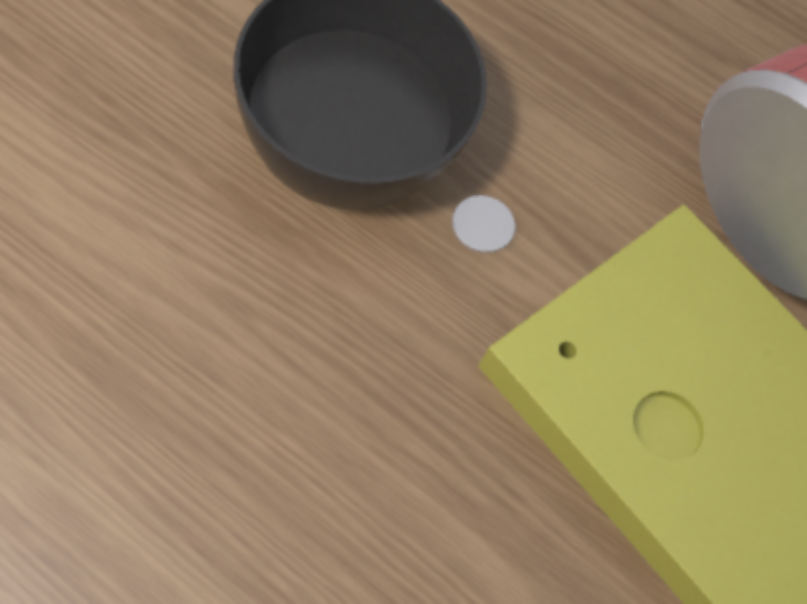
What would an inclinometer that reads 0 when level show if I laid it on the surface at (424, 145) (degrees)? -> 0
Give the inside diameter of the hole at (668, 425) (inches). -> 0.9
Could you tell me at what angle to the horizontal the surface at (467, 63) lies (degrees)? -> 81
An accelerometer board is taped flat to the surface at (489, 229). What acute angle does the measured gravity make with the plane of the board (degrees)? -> 90
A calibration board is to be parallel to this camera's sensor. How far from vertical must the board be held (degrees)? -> 63
